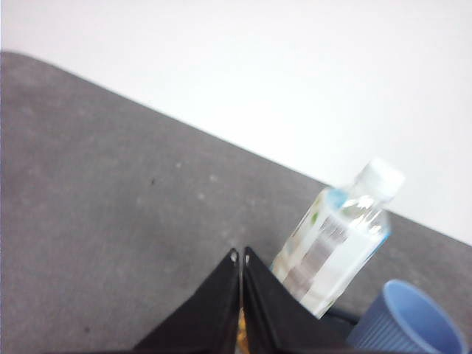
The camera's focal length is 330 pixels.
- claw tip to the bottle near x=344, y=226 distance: 151mm
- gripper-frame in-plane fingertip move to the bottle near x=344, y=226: right: 77mm and down: 52mm
